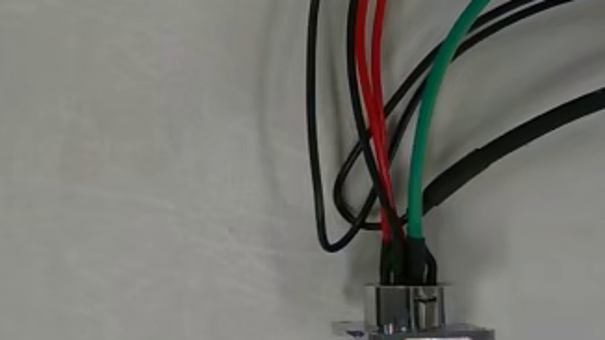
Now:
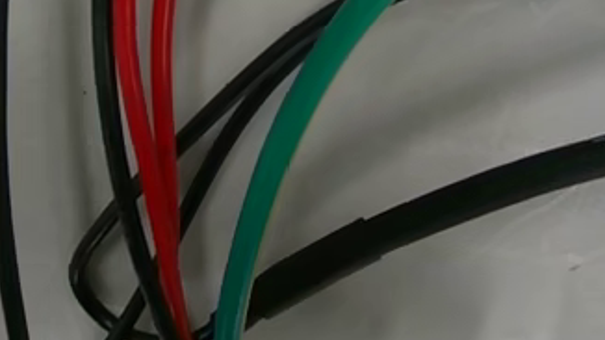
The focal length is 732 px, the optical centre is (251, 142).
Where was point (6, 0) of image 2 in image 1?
[307, 53]
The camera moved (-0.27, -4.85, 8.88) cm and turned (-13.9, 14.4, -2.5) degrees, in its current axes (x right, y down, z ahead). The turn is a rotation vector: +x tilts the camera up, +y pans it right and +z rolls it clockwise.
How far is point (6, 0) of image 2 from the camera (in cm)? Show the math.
Same point in image 1: (307, 53)
Lens distortion: small
Without the rotation = (307, 53) rotated by (13.9, -14.4, 2.5) degrees = (127, -141)
Shift in y = -141 - 0 = -141 px
Pixels from centre = -141 - 142 = -283 px
Depth = (focal length * move down - pixels from centre * move ahead) / shift = (732 * (-4.85) - (-283) * 8.88) / (-141) = (-3550.2 - (-2513.04)) / (-141) = -1037.16 / (-141) = 7.4 cm
